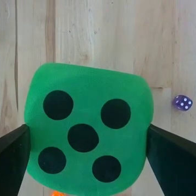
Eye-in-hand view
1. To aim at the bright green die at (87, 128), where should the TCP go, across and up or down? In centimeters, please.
0.2 left and 0.6 up
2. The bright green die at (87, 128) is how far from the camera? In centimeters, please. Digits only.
9.9
